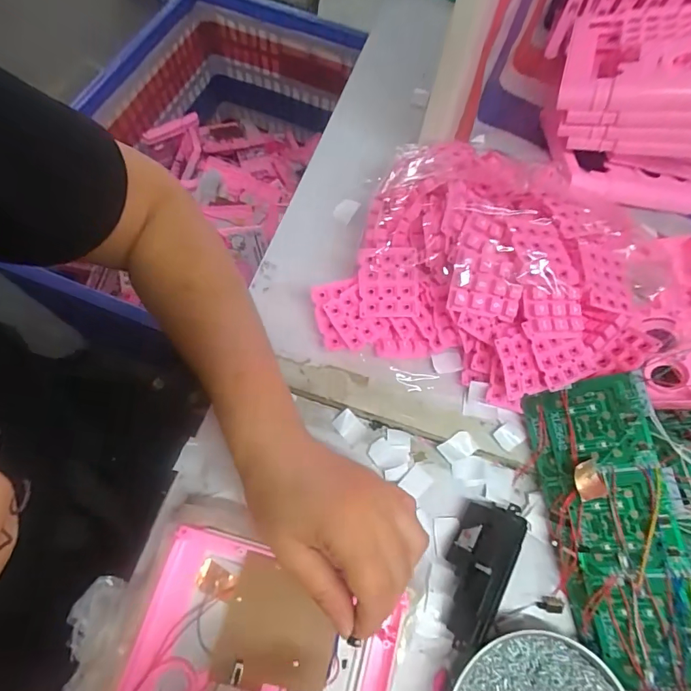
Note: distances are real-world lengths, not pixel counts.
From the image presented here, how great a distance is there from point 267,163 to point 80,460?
0.847m

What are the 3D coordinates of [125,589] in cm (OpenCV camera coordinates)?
(-15.5, 17.2, 30.3)

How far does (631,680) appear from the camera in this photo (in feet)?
0.994

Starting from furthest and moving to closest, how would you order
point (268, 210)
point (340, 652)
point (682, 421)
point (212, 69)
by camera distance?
point (212, 69), point (268, 210), point (682, 421), point (340, 652)

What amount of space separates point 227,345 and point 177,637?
0.194 meters

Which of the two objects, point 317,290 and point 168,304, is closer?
point 168,304

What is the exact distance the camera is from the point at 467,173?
38.8cm

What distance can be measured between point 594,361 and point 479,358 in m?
0.092

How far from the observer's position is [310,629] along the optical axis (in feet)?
0.939

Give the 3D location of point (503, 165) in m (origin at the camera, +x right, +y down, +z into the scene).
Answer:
(0.147, -0.168, 0.401)

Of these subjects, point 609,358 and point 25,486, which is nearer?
point 25,486

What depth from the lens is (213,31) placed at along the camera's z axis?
101.6 centimetres

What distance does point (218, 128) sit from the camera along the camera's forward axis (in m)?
1.116

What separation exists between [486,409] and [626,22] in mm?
405

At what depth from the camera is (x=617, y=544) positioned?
0.318 metres

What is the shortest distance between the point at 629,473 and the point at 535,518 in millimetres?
80

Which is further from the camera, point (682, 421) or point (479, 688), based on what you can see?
point (682, 421)

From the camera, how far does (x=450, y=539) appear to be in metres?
0.342

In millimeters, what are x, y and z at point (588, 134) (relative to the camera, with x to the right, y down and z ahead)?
(237, -206, 421)

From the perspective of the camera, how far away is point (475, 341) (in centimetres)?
37.2

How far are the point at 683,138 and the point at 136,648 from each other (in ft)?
1.959

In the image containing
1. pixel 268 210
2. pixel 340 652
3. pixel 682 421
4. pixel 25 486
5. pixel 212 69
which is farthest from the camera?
pixel 212 69

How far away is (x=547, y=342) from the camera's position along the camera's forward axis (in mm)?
352
